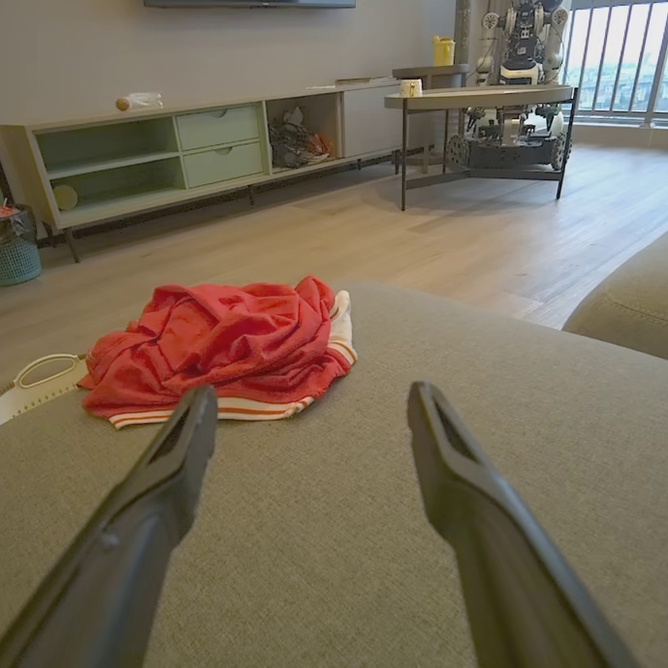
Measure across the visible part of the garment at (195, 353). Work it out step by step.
True span ≈ 21.7 cm
Opposite edges: (85, 361), (353, 344)
Span in the image = √((353 - 85)² + (361 - 344)²) = 269 px
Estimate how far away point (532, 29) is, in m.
2.254
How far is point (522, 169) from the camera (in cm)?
248.2
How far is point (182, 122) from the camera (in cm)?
186.2
